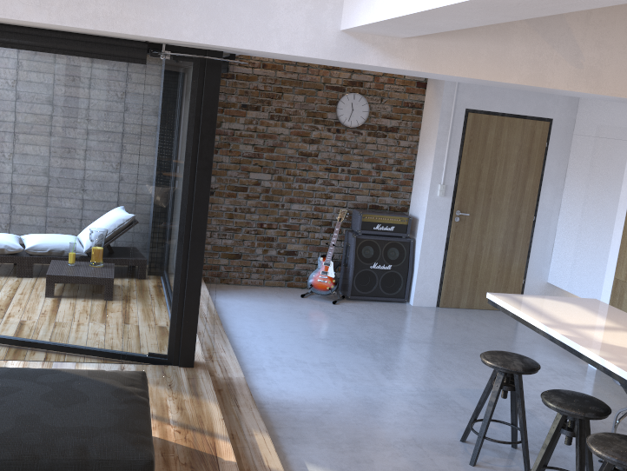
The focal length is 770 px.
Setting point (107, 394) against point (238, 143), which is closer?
point (107, 394)

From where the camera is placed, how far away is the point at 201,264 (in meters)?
4.95

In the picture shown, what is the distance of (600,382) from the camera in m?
6.45

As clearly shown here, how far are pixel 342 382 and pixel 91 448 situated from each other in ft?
9.53

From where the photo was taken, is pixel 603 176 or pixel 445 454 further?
pixel 603 176

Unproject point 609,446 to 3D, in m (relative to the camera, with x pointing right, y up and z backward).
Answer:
(1.34, -0.95, -3.52)

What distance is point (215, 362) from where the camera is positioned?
5506 millimetres

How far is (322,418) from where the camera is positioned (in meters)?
5.02

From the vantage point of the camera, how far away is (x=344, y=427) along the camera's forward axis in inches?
193

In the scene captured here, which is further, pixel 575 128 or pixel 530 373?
pixel 575 128

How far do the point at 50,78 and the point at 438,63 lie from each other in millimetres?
2410

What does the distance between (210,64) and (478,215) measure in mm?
4341

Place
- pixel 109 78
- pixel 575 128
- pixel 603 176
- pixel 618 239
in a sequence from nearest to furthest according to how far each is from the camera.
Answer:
pixel 109 78
pixel 618 239
pixel 603 176
pixel 575 128

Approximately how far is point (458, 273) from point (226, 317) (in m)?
2.73

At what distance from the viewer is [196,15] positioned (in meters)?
4.17

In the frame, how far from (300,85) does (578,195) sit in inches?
123

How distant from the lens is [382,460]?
452cm

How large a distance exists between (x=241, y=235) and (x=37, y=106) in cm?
353

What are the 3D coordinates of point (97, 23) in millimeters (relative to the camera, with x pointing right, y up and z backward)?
(-1143, 1124, -4054)

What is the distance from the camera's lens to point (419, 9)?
3239 mm

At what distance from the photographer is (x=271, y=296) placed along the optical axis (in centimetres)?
795

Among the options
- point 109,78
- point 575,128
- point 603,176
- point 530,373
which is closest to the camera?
point 530,373

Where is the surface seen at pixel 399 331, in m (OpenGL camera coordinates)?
(0.81, -0.90, -7.25)
